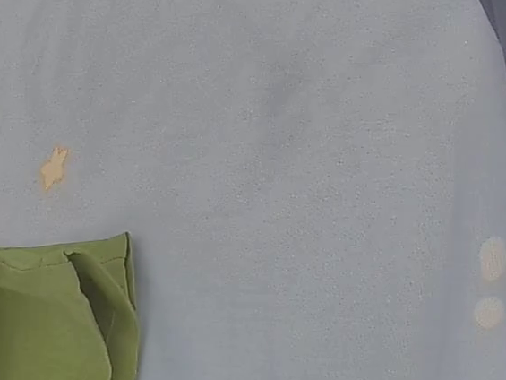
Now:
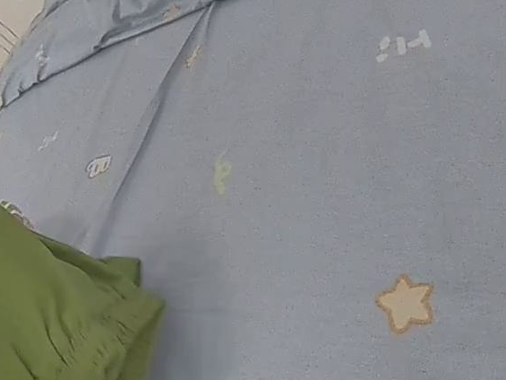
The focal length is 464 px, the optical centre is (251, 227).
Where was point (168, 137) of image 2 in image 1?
out of view
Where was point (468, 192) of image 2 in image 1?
[112, 66]
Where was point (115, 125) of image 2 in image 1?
out of view
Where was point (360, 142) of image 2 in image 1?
[61, 43]
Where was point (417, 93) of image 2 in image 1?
out of view
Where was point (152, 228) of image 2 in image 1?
out of view
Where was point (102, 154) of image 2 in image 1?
out of view
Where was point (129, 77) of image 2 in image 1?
out of view
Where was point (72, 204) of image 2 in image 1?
out of view
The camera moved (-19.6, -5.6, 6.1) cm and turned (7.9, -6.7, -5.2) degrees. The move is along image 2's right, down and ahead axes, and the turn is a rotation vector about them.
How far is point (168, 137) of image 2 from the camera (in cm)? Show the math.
Match in image 1: out of view, so can't triangulate
Depth ~ 52.2 cm
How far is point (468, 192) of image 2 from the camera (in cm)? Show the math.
Match in image 1: (112, 66)
Lens distortion: too large to triangulate
Depth ~ 28.6 cm
